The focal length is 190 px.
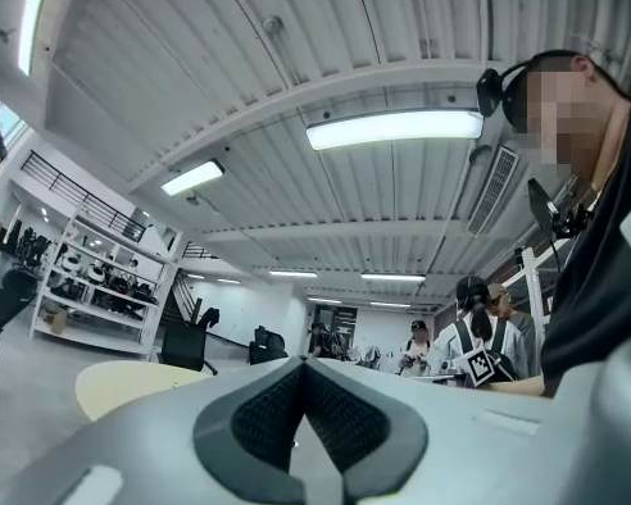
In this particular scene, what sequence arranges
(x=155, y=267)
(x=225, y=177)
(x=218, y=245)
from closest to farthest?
(x=225, y=177)
(x=218, y=245)
(x=155, y=267)

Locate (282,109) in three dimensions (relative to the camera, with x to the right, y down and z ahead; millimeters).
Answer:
(-236, -1113, 1296)

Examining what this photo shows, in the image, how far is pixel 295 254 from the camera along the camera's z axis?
4.434m

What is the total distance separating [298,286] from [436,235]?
13.502ft

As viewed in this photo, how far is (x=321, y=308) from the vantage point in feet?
18.681

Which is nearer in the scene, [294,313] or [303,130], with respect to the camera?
[303,130]

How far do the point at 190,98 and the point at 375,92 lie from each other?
5.381ft

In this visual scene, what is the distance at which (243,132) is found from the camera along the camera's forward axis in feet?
5.681

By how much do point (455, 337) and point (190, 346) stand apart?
7.642ft

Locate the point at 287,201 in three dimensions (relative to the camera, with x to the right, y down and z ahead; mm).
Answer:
(-394, -738, 2730)

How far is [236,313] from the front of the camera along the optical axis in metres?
5.631

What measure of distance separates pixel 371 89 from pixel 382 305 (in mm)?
4942

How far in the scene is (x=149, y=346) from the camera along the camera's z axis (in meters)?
2.593

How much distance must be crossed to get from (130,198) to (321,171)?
3521 mm

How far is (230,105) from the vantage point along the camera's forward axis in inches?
56.75

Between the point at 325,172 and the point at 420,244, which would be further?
the point at 420,244

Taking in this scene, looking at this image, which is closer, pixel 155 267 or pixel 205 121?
pixel 205 121

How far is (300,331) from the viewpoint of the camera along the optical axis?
18.106 feet

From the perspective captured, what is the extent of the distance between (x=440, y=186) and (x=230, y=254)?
15.608 feet

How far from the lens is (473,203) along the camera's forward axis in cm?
199.7

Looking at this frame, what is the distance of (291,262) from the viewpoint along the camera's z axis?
4908 millimetres

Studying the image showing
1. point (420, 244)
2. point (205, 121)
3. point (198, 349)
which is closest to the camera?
point (205, 121)

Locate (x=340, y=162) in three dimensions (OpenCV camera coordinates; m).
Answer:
(0.269, -0.951, 1.933)
